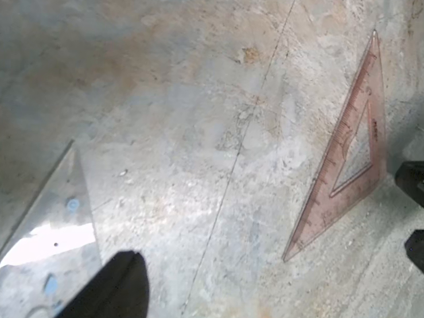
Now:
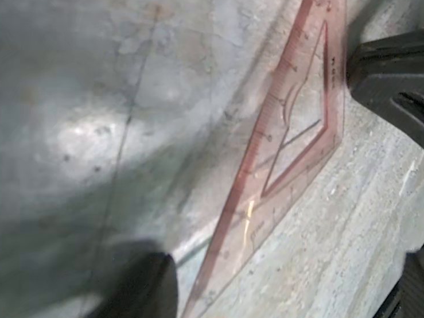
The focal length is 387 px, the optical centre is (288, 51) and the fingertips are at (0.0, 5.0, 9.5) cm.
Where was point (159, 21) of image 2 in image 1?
[257, 104]
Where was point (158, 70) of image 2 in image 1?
[254, 130]
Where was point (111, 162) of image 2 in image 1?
[227, 174]
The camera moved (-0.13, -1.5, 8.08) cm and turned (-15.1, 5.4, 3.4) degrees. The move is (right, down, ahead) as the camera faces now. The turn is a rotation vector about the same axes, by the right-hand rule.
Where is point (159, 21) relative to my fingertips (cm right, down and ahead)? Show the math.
Match in image 1: (257, 104)
Lens distortion: small
With the camera's turn undone = (257, 104) rotated by (15.1, -5.4, -3.4) degrees = (220, 4)
Parallax in x = 220 - 159 = 61 px
Pixels from centre = 220 - 288 = -68 px
Depth = (focal length · move right - pixels from centre · move ahead) / parallax = (387 · (-0.13) - (-68) · 8.08) / 61 = (-50.31 - (-549.44)) / 61 = 499.13 / 61 = 8.2 cm
Right of the camera = (x - centre x) · depth / focal length = (159 - 288) · 8.2 / 387 = -2.7 cm
Down from the camera = (y - centre y) · depth / focal length = (21 - 51) · 8.2 / 387 = -0.6 cm
Offset = (right, down, depth) - fingertips = (-2.7, -0.6, 8.2) - (0.0, 5.0, 9.5) = (-2.7, -5.6, -1.3) cm
Between the fingers? no
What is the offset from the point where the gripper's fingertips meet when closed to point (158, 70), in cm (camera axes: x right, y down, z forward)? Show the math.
Match in image 1: (254, 130)
Lens distortion: small
With the camera's turn undone = (254, 130) rotated by (15.1, -5.4, -3.4) degrees = (219, 30)
Parallax in x = 219 - 158 = 61 px
Pixels from centre = 219 - 288 = -69 px
Depth = (focal length · move right - pixels from centre · move ahead) / parallax = (387 · (-0.13) - (-69) · 8.08) / 61 = (-50.31 - (-557.52)) / 61 = 507.21 / 61 = 8.3 cm
Right of the camera = (x - centre x) · depth / focal length = (158 - 288) · 8.3 / 387 = -2.8 cm
Down from the camera = (y - centre y) · depth / focal length = (70 - 51) · 8.3 / 387 = 0.4 cm
Offset = (right, down, depth) - fingertips = (-2.8, 0.4, 8.3) - (0.0, 5.0, 9.5) = (-2.8, -4.6, -1.2) cm
Between the fingers? no
